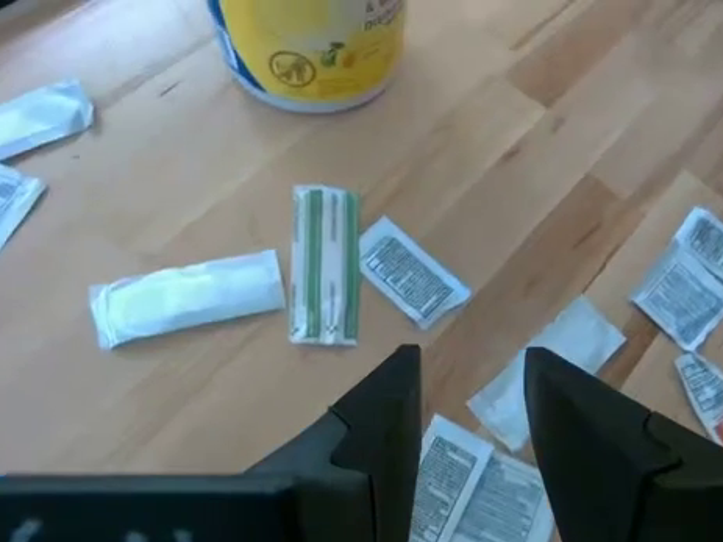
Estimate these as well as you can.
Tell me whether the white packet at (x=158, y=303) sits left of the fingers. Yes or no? yes
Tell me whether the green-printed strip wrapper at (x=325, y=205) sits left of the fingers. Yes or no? yes
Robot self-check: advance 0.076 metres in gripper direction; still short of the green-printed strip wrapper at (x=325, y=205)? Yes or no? yes
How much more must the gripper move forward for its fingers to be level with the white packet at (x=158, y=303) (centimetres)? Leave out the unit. 13.2
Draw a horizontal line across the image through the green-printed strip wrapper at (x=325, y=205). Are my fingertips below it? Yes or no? yes
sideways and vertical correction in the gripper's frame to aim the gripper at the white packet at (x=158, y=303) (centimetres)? 14.7 to the left / 3.7 down
